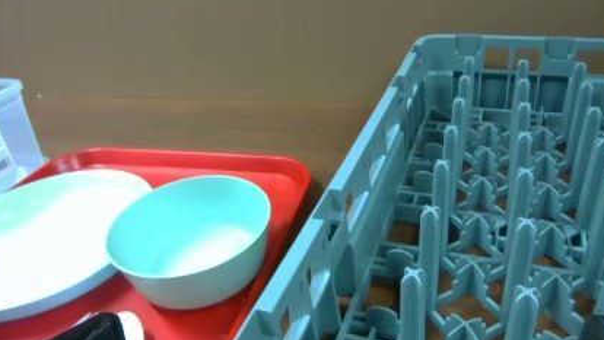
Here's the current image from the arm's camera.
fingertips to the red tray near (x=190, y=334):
260mm
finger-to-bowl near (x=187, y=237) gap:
333mm
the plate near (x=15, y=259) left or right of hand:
left
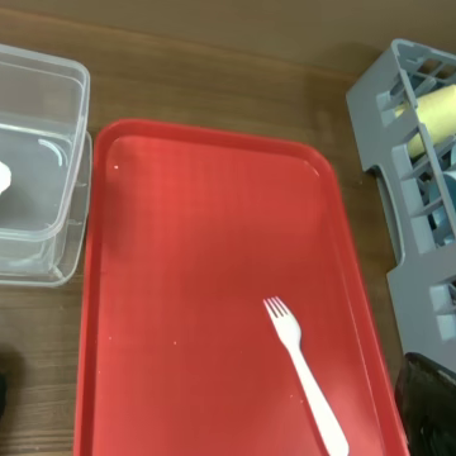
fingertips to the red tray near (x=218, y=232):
356mm
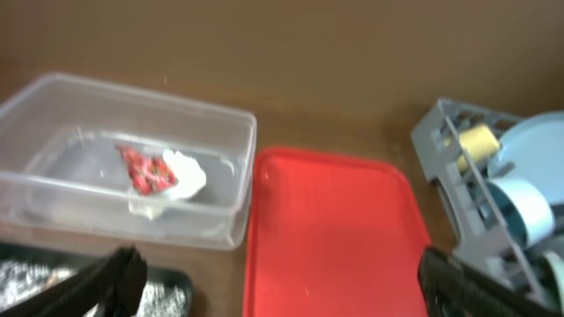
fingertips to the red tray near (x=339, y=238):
373mm
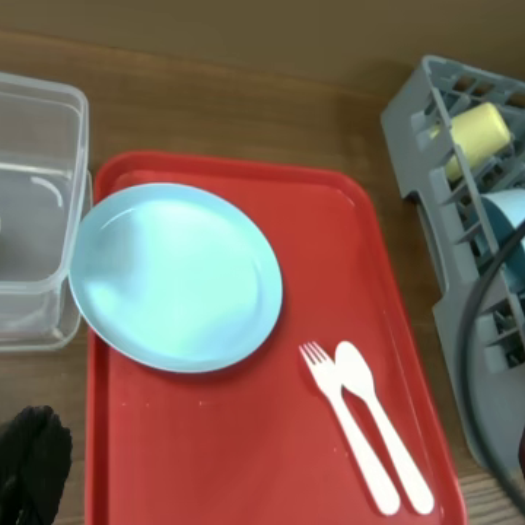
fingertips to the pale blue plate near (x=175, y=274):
355mm
